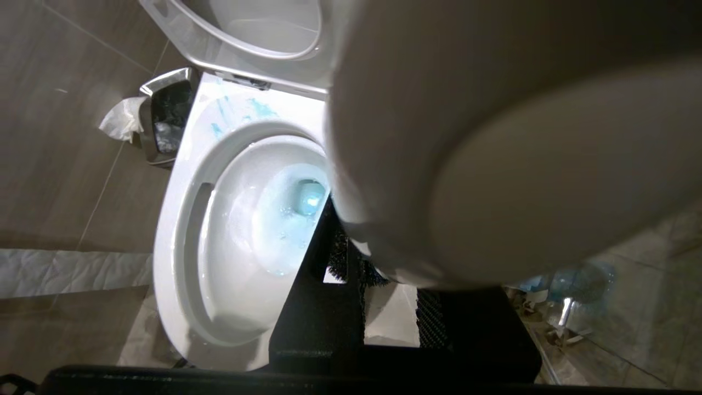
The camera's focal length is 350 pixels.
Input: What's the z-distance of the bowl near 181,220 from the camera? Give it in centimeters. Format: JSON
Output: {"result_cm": 61.6}
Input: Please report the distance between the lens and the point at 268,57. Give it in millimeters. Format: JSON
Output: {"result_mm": 479}
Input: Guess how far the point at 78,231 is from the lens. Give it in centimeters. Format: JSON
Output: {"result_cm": 83.2}
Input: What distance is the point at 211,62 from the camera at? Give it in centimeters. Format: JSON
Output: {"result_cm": 58.6}
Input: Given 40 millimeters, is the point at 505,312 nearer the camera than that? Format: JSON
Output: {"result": false}
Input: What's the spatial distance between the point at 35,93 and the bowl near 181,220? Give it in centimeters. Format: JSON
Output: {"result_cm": 39.0}
